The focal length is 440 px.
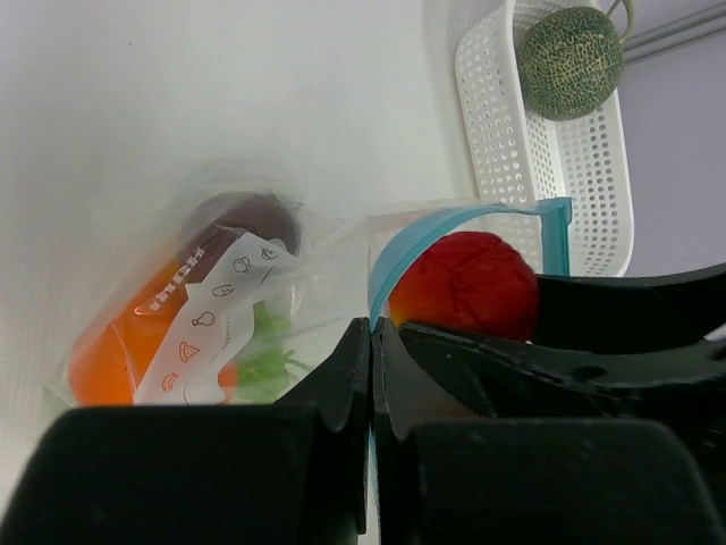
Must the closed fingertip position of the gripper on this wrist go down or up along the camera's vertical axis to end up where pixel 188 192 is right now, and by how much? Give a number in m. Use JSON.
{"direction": "up", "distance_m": 0.075}

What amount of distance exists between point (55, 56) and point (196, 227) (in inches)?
4.92

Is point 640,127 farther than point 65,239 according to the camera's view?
Yes

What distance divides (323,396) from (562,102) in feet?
1.698

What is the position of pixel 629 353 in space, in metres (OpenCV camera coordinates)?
(0.110, 0.034, 0.186)

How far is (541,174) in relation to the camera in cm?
59.7

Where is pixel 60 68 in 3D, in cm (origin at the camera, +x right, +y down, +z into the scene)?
(-18.0, -12.0, 25.7)

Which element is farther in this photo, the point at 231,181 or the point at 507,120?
the point at 507,120

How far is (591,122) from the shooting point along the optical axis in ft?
1.910

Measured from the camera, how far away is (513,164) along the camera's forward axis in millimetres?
443

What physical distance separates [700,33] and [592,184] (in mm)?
280

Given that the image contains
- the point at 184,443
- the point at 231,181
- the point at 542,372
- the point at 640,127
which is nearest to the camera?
the point at 184,443

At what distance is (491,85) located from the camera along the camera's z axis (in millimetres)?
438

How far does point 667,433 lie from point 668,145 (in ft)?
2.558

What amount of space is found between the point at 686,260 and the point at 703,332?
0.558m

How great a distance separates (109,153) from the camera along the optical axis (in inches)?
10.74

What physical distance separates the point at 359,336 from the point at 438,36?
44.4cm

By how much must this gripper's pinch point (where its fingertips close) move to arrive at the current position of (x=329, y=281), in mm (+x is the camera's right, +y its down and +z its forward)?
(-34, -13, 227)

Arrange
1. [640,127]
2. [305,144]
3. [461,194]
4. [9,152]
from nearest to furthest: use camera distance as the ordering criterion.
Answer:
[9,152] < [305,144] < [461,194] < [640,127]

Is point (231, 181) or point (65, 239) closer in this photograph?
point (65, 239)

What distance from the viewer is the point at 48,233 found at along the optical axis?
253 millimetres

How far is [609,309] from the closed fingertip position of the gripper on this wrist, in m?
0.107

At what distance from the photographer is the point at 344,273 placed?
385 millimetres

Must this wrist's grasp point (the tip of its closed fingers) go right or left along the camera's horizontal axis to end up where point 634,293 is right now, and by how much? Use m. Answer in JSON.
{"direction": "right", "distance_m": 0.107}

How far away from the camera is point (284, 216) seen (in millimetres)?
348

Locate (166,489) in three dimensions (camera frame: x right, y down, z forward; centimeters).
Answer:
(-1.4, 1.5, 3.1)

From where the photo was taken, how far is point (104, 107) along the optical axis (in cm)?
27.1
